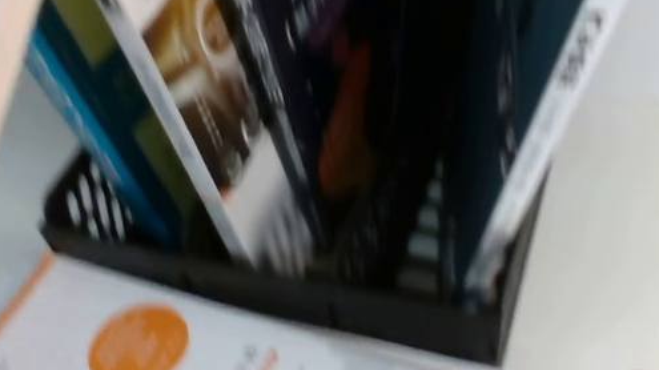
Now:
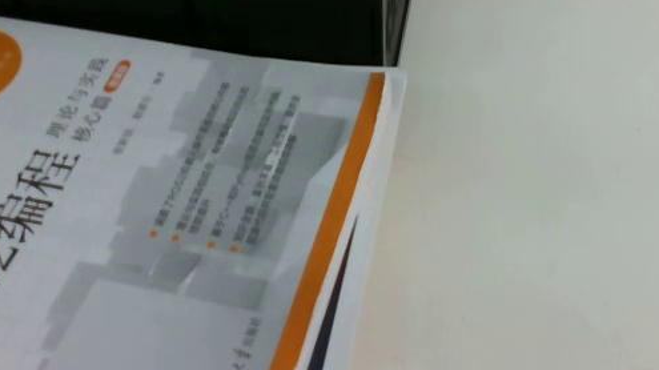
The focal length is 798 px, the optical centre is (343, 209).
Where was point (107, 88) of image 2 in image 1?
out of view
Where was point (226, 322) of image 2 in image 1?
out of view
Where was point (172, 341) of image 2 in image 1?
out of view
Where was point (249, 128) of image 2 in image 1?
out of view
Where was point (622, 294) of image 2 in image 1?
out of view
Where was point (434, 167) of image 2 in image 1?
out of view
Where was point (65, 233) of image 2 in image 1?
out of view
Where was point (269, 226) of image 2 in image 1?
out of view
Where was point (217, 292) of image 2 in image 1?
out of view
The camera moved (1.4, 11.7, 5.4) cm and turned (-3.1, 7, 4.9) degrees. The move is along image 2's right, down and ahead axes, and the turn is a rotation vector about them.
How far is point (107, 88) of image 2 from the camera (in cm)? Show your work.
In image 1: out of view, so can't triangulate
Depth by eye: about 33.3 cm
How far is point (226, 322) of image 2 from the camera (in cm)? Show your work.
In image 1: out of view, so can't triangulate
Depth by eye: about 26.4 cm
